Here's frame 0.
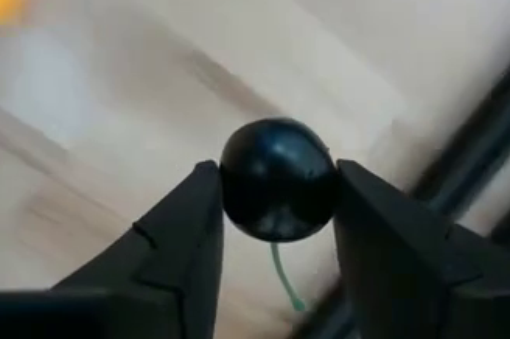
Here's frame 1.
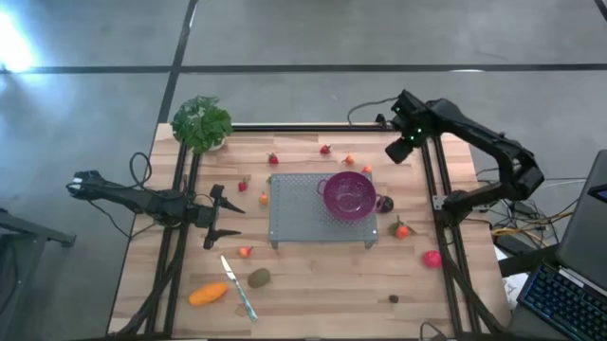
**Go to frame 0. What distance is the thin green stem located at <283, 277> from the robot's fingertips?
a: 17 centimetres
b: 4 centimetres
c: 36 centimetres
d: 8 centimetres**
a

